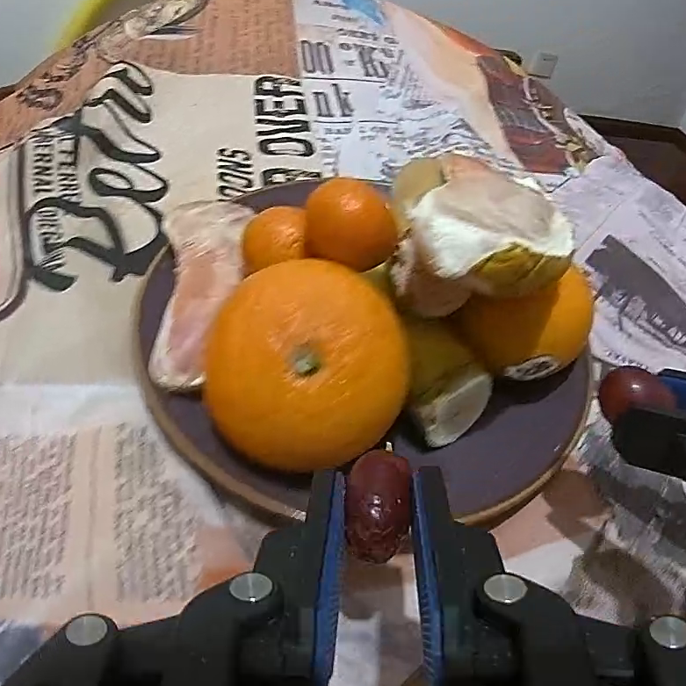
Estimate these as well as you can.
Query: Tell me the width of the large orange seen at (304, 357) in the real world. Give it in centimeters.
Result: roughly 6.1 cm
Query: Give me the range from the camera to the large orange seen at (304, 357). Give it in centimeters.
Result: roughly 15.0 cm
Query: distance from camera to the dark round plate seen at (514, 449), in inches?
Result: roughly 7.8 in
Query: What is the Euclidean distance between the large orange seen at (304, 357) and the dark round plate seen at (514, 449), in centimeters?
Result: roughly 9.4 cm
